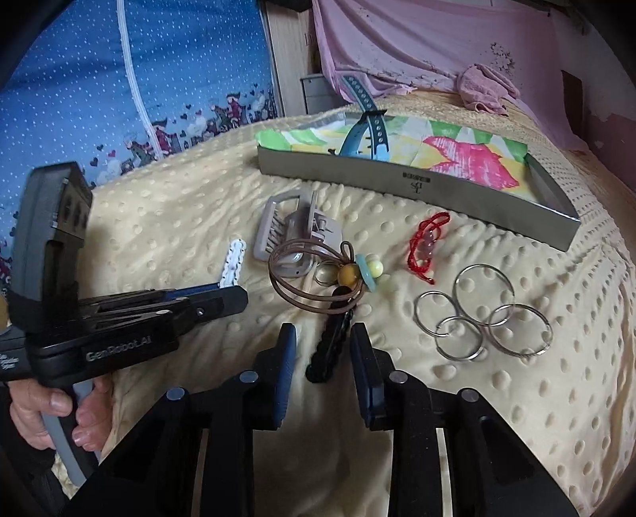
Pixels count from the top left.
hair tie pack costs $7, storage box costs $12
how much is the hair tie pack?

It's $7.

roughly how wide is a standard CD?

A standard CD is about 12 cm across.

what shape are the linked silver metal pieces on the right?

They're thin, round hoops.

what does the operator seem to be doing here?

They seem to be using hand-held grippers to pick up or sort small accessories.

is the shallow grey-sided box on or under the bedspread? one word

On

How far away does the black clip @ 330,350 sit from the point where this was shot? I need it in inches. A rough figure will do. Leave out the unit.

5

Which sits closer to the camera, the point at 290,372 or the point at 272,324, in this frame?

point at 290,372

